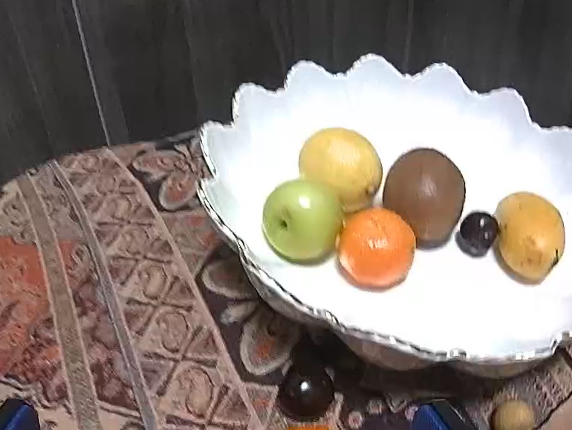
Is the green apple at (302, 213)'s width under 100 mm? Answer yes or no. Yes.
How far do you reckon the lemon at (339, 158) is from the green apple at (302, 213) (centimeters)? 5.1 cm.
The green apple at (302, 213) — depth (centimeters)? 25.3 cm.
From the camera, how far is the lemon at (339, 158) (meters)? 0.273 m.
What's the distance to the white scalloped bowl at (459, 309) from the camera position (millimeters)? 246 mm.
